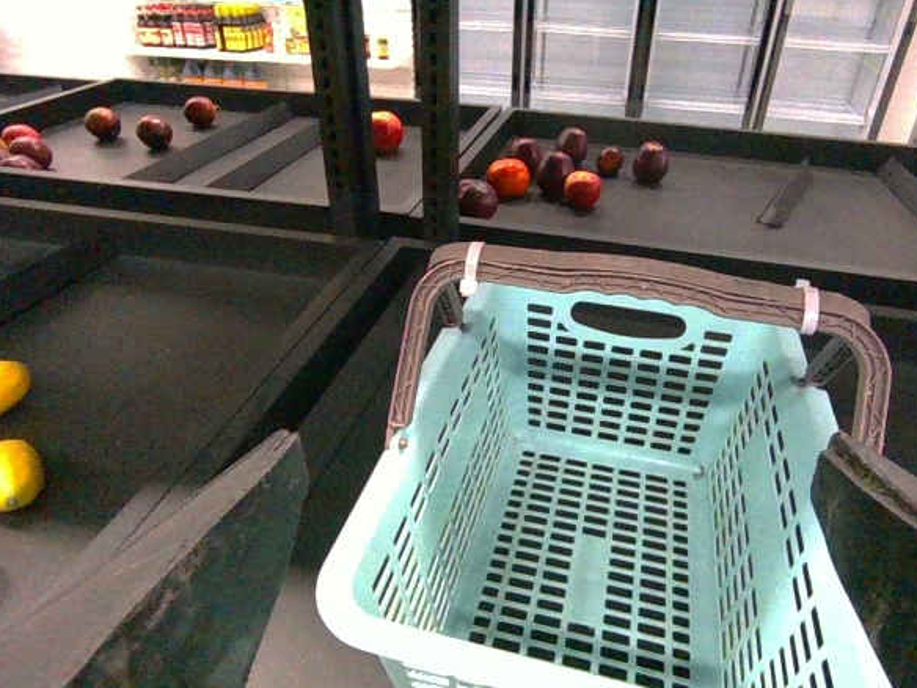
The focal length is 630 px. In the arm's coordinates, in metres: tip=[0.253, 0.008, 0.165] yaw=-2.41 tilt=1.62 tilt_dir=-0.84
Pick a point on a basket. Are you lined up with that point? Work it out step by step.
Basket: at (782, 454)
Spot straight below the gripper: below the image
Error right in the image ≈ 0.197 m
Error up in the image ≈ 0.263 m
Image right, in the arm's axes = (cos(yaw), sin(yaw)) = (cos(-2.41), sin(-2.41)) = (-0.744, -0.668)
Image up, in the arm's axes = (-sin(yaw), cos(yaw)) = (0.668, -0.744)
Move = error right * image right + error up * image up = 0.197 * (-0.744, -0.668) + 0.263 * (0.668, -0.744) = (0.029, -0.327) m
New position = tip + move = (0.253, 0.008) + (0.029, -0.327) = (0.282, -0.319) m
Length of the move = sqrt(0.029^2 + (-0.327)^2) = 0.328 m
Lined up (within 0.02 m)? 0.328 >= 0.02, so no
